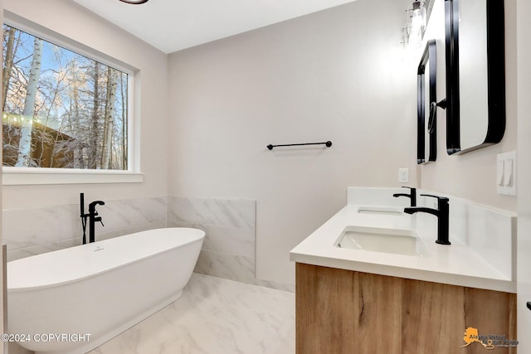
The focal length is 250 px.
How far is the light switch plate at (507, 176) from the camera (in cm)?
65.7
